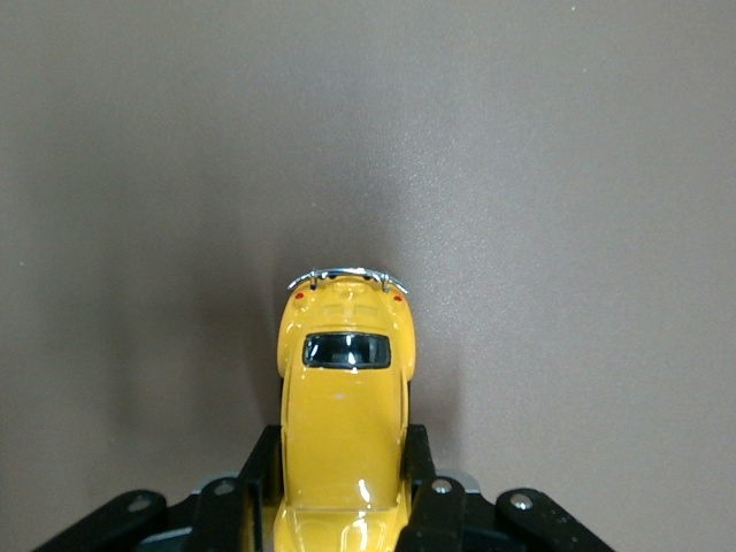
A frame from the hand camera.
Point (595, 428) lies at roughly 6.5 inches from the camera.
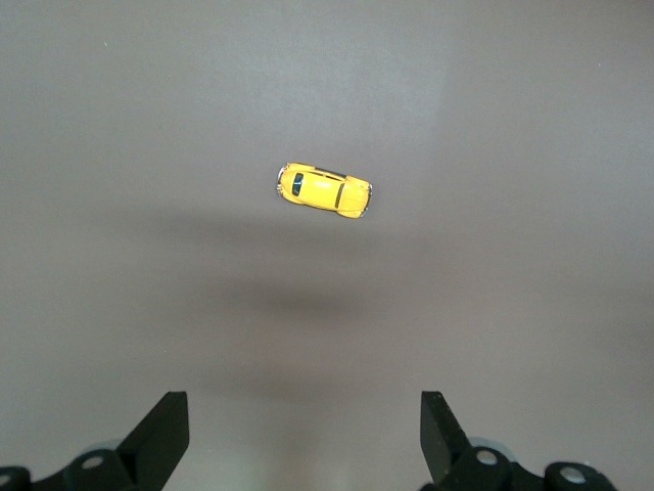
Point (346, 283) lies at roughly 20.5 inches from the camera.
